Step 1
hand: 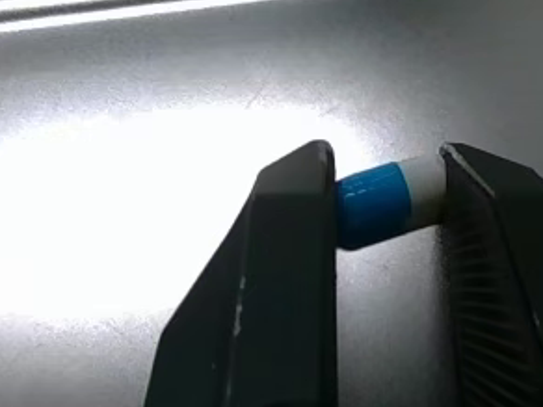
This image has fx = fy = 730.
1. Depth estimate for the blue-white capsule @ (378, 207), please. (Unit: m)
0.097
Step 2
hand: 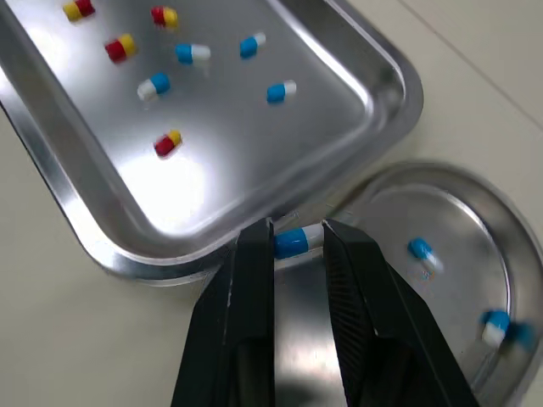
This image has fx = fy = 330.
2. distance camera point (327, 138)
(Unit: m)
0.212
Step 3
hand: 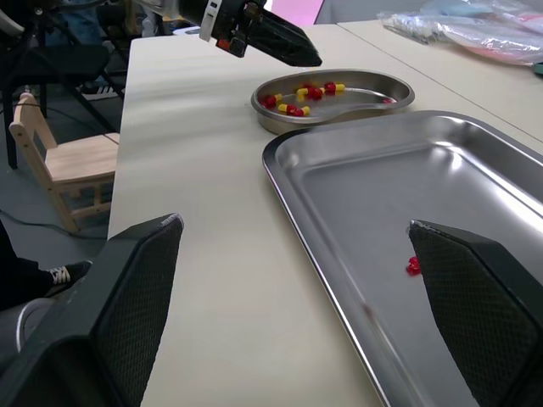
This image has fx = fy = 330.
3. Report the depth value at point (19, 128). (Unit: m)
1.033
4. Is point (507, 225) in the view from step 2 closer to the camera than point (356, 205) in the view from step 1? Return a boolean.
false
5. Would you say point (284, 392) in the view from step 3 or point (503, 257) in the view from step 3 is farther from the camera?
point (284, 392) in the view from step 3
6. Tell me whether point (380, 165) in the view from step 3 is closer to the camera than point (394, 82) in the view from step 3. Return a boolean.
true
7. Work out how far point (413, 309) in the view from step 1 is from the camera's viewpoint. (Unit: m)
0.098
